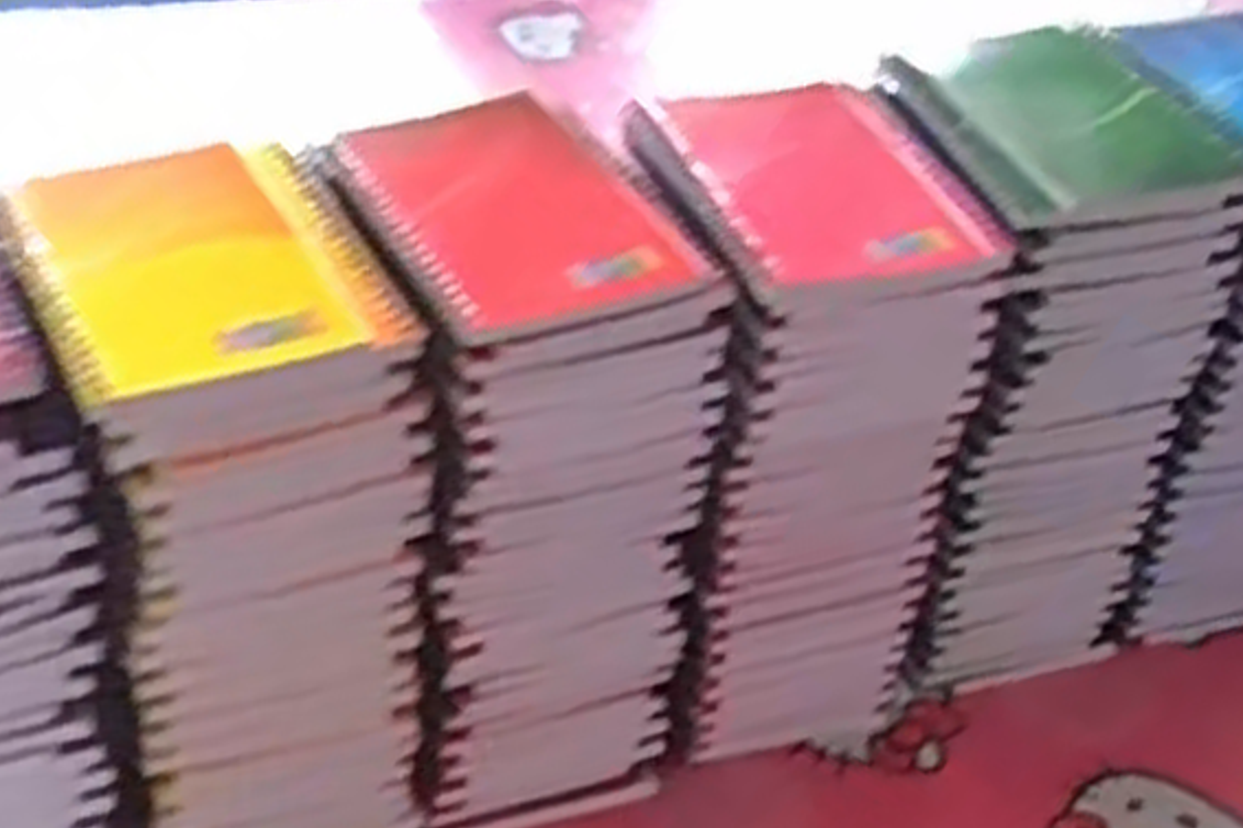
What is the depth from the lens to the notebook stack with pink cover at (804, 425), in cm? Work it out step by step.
Edge pixels: (808, 85), (872, 732)
True size parallel to the image plane ~ 25.2 cm
Apparent size = sqrt((872 - 808)**2 + (732 - 85)**2) = 650 px
Focal length ~ 1690 px
Distance from the camera = focal length * true size / apparent size = 1690 * 25.2 / 650 = 65.5 cm
